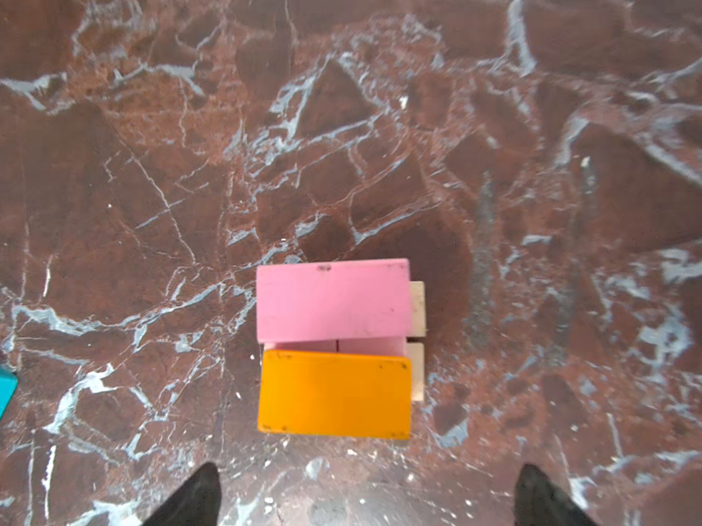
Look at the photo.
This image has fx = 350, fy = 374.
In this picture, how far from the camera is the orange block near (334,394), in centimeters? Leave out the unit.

13.4

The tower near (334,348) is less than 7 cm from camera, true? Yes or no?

no

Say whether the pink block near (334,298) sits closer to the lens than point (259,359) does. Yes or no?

yes

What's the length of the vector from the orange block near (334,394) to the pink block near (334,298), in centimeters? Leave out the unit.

3.4

